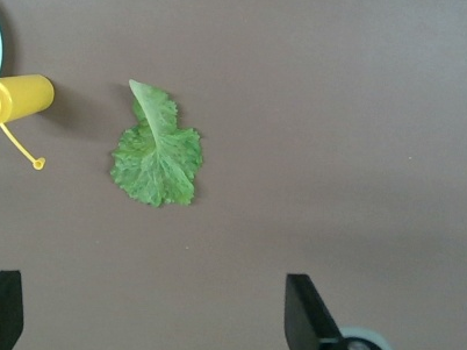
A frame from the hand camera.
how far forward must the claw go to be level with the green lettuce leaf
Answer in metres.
about 0.403 metres
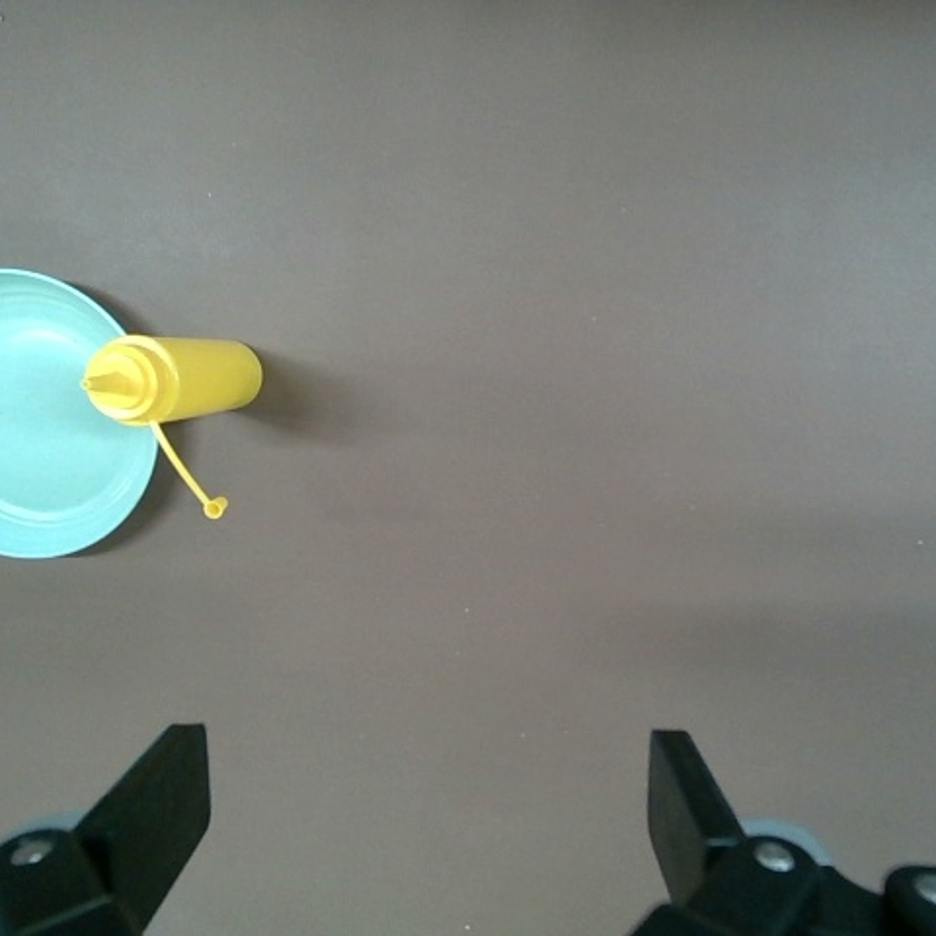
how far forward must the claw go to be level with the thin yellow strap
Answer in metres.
about 0.260 metres
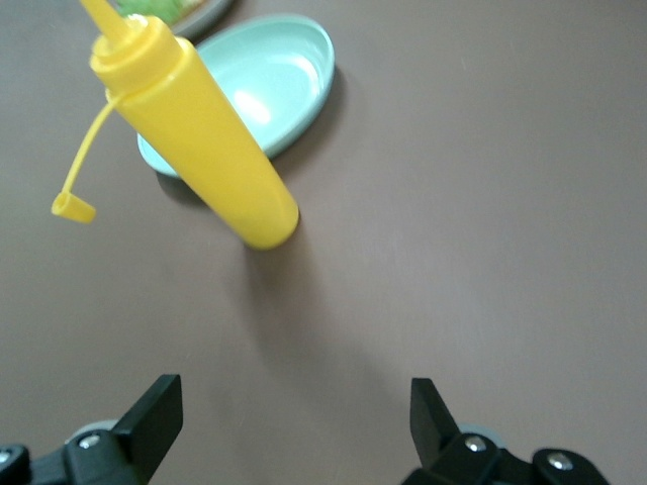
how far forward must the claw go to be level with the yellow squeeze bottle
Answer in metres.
about 0.018 metres
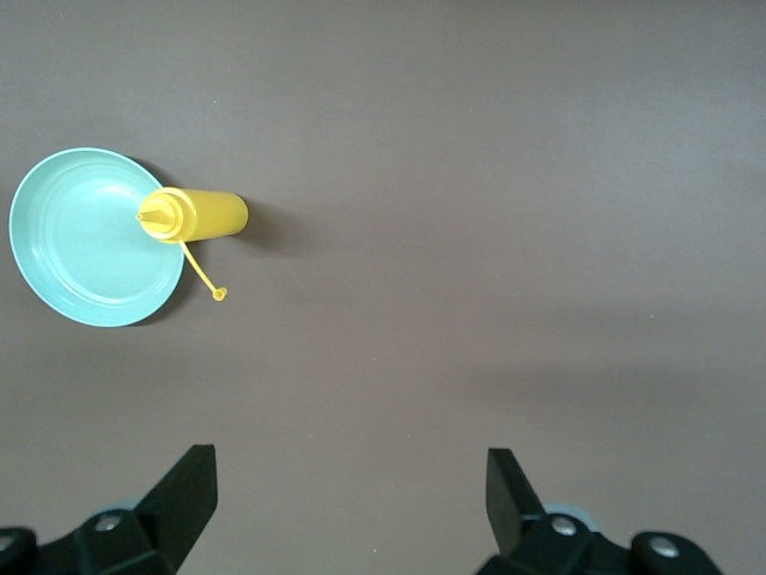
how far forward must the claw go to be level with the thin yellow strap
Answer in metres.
about 0.252 metres
